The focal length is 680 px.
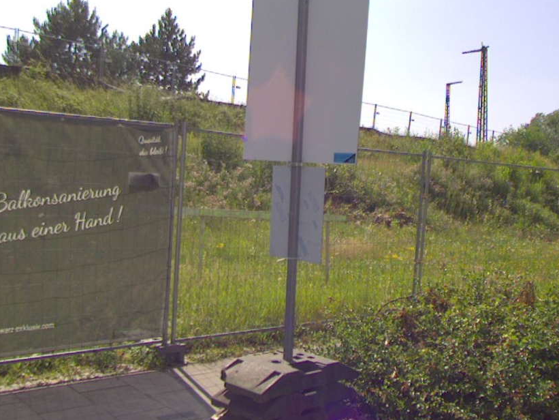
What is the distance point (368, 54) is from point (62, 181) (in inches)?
105

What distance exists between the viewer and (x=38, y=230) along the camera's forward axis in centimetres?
488

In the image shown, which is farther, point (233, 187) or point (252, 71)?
point (233, 187)

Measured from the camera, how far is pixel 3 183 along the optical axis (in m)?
4.72

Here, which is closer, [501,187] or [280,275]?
[280,275]

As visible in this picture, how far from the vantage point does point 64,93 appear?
23742 millimetres

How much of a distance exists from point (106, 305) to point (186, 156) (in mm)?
1353

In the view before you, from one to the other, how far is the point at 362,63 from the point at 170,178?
259 cm

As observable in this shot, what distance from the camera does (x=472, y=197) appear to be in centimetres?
2625

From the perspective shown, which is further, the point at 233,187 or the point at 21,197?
the point at 233,187

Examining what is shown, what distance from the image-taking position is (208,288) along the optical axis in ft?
23.3

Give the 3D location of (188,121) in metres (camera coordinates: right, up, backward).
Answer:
(-0.76, 0.71, -5.61)

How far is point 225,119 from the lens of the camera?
2914cm

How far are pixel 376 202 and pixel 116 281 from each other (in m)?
17.6

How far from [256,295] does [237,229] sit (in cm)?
808

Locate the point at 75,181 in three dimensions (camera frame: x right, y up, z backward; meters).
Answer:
(-1.55, 0.20, -5.07)

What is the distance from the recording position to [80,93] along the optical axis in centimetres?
2476

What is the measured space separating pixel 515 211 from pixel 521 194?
1520 mm

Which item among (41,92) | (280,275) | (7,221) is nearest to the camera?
(7,221)

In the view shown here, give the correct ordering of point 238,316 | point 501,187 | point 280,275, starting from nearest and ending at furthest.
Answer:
point 238,316 < point 280,275 < point 501,187

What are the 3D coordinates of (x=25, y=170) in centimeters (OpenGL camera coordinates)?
(-182, 27, -481)

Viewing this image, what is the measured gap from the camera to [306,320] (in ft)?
23.4

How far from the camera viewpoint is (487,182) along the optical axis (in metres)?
28.1
